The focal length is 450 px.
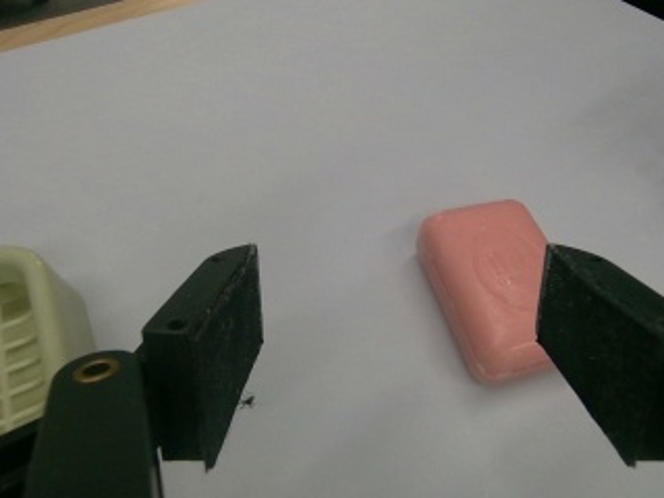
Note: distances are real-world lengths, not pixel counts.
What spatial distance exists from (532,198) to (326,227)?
0.117 m

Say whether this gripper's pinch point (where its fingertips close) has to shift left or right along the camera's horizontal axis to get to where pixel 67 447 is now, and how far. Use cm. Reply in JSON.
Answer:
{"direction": "left", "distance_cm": 4.6}

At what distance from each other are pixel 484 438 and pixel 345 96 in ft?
0.719

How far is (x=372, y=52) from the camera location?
0.326 m

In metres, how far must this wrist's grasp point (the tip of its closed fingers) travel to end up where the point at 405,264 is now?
0.109

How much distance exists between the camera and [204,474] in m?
0.165

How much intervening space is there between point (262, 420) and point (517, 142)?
218mm

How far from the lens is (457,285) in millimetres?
184

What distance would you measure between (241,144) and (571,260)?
214 mm

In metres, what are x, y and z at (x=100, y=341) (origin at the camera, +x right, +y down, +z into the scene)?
(-0.097, 0.039, 0.194)

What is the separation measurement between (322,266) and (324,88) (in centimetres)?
14.2

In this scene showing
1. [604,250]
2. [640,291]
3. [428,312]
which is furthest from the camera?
[604,250]

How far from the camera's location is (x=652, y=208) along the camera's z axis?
244 mm

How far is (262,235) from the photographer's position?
8.99 inches

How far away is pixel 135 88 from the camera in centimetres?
29.6

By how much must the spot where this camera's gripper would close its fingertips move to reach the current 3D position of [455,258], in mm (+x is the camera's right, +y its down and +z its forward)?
(38, -4, 76)

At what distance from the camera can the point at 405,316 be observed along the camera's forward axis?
203 mm

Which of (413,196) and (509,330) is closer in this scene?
(509,330)

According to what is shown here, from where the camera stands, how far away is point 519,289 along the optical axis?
7.06 inches

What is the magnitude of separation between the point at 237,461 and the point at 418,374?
0.256 feet

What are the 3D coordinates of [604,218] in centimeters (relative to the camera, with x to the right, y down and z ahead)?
(14.9, -1.6, 23.9)

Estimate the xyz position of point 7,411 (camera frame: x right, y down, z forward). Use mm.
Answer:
(-113, 57, 162)

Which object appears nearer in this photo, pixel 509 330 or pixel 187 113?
pixel 509 330

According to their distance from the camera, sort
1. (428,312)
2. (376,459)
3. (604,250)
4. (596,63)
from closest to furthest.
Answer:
(376,459) < (428,312) < (604,250) < (596,63)

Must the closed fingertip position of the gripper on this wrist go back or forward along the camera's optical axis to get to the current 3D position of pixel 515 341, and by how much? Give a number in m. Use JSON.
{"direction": "forward", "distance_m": 0.055}

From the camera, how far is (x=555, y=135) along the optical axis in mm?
278

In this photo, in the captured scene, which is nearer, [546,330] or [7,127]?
[546,330]
